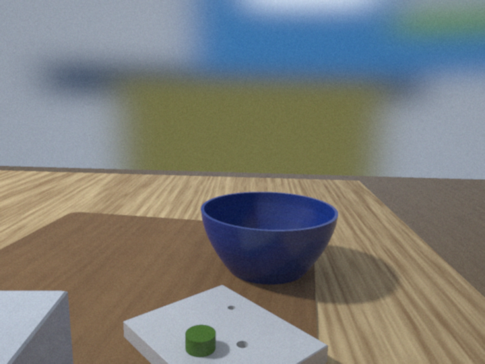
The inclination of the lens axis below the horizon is 13°.
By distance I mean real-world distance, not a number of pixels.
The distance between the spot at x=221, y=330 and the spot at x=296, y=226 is 13.5 centimetres.
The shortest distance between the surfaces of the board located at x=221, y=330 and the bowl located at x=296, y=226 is 1.8 centimetres.
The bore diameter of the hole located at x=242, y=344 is 0.6 centimetres.
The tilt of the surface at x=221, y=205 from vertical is 12°.
